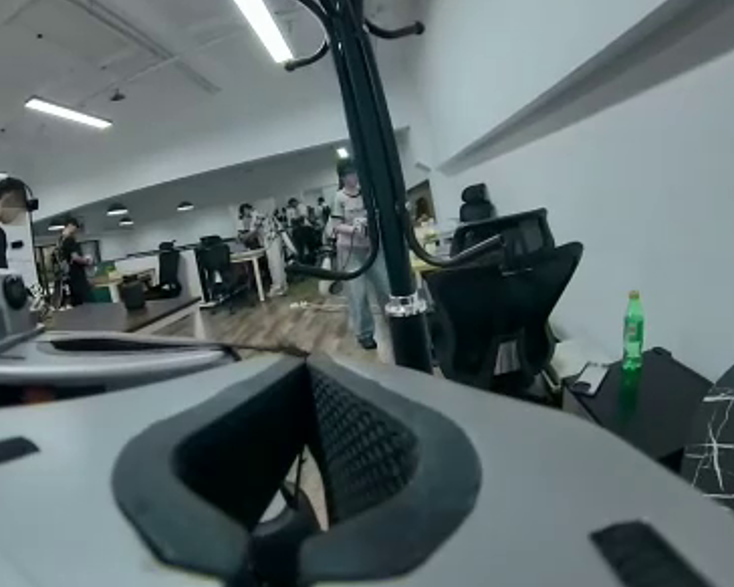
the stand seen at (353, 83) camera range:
0.320m
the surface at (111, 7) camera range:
1.281m
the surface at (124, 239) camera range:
4.143m
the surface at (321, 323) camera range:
3.228m
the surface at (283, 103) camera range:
3.387m
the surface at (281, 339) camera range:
2.908m
